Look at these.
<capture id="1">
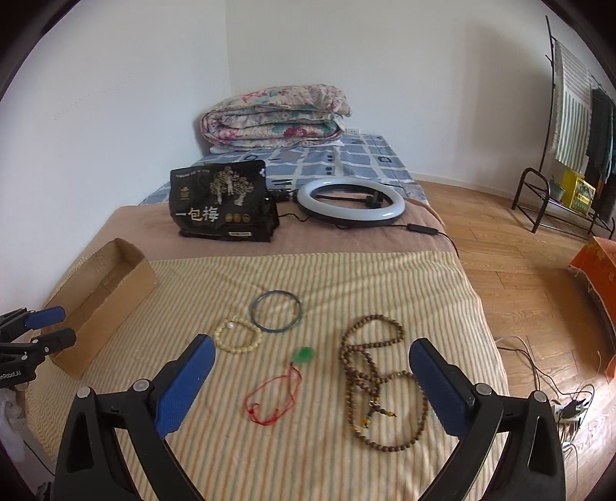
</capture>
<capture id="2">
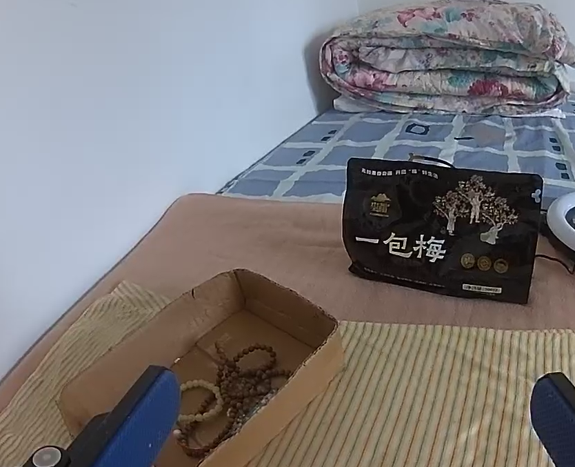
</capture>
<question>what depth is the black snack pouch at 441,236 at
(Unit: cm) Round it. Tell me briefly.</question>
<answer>Estimated at 47 centimetres.</answer>
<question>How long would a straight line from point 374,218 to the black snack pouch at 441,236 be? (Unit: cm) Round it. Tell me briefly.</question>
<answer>Around 8 centimetres, point to point.</answer>
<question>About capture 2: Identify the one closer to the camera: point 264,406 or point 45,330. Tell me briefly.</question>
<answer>Point 264,406, by the look of it.</answer>
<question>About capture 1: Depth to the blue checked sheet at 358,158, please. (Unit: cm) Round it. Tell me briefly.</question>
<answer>That's 91 centimetres.</answer>
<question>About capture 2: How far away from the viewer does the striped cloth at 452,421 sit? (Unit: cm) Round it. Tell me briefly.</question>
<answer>It's about 33 centimetres away.</answer>
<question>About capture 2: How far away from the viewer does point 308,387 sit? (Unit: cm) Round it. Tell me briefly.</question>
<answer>Point 308,387 sits about 37 centimetres away.</answer>
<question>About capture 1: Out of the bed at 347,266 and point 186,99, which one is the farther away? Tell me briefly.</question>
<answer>Point 186,99.</answer>
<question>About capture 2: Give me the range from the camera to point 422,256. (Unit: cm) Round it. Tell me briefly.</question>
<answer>It's roughly 48 centimetres from the lens.</answer>
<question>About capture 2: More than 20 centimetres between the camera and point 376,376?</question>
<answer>yes</answer>
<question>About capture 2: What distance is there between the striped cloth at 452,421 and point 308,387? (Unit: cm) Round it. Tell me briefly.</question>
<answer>Best guess: 13 centimetres.</answer>
